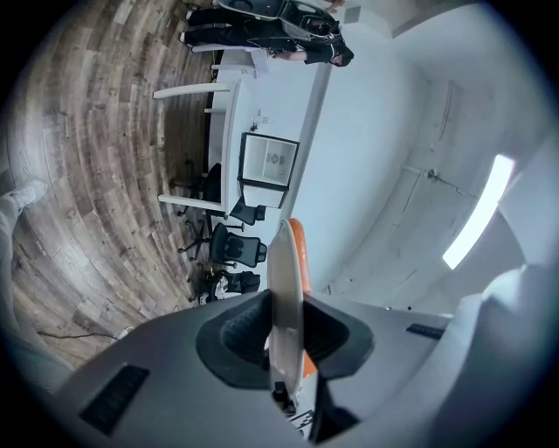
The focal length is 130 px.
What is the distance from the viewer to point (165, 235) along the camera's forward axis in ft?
3.81

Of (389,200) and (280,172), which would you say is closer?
(280,172)

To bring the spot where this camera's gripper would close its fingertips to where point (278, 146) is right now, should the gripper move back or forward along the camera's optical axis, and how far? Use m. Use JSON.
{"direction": "forward", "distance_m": 1.055}

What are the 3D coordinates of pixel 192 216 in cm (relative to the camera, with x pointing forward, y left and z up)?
(169.0, 126.7, 10.7)

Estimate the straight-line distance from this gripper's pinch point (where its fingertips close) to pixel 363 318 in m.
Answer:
0.07

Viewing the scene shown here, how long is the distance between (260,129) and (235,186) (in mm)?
966

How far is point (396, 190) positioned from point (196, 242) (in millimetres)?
3245

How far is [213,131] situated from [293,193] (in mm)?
1463

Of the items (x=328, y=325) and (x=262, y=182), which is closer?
(x=328, y=325)

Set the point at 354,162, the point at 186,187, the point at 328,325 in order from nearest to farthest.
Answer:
1. the point at 328,325
2. the point at 186,187
3. the point at 354,162

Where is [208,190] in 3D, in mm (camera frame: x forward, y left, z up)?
(1224, 737, 343)

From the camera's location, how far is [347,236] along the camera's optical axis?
2324 millimetres

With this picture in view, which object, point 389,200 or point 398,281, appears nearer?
point 398,281

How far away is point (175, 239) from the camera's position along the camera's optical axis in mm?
1346

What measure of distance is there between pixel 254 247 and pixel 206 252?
1.04m

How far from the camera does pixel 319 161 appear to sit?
1607 millimetres

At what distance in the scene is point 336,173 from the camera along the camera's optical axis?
1.69m

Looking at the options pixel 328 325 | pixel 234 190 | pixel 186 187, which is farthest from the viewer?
pixel 186 187

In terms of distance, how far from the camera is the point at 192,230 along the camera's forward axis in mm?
1744

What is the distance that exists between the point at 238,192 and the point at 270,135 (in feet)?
3.06

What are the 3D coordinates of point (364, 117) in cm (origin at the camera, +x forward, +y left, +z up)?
(125.5, -108.1, 137.2)

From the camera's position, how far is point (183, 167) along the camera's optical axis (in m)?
1.27

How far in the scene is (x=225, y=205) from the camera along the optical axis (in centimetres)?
102.1

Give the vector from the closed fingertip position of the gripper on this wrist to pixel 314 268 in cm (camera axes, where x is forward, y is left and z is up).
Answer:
(270.5, -75.3, -93.5)

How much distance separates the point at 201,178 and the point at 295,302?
210.7 centimetres

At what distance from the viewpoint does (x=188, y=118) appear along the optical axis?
104.7 cm

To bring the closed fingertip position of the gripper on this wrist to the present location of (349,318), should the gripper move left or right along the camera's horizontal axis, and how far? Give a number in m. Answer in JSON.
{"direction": "right", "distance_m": 0.028}
